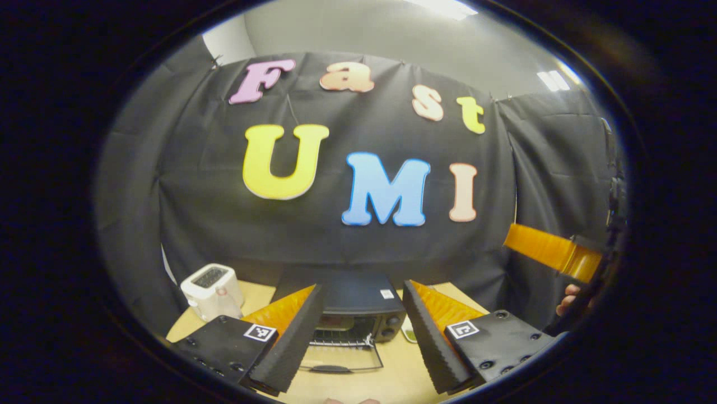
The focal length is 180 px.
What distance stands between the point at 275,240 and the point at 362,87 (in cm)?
50.0

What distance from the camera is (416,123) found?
1.373 ft

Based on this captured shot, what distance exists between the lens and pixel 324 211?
0.39 m

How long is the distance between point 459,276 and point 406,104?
0.64 meters

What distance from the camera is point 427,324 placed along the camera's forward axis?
0.233 ft

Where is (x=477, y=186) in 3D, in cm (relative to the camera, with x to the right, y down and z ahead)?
(36.3, -6.5, 45.4)

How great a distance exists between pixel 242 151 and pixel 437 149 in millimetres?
501

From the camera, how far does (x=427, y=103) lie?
1.319 feet

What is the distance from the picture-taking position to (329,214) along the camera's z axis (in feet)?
1.28

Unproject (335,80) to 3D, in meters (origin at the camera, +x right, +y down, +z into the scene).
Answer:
(-0.061, -0.393, 0.381)

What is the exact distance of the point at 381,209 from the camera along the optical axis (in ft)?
1.34

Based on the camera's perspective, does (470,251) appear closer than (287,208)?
No

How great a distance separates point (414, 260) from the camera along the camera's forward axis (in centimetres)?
44.0

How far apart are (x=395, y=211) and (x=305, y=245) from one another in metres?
0.23

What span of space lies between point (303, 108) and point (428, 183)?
384 millimetres

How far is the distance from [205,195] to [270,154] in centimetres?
20.5

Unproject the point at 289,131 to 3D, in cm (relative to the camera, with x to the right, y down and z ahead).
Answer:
(-16.2, -19.9, 37.1)

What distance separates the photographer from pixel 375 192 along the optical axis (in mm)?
406

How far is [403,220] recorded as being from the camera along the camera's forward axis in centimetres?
42.0
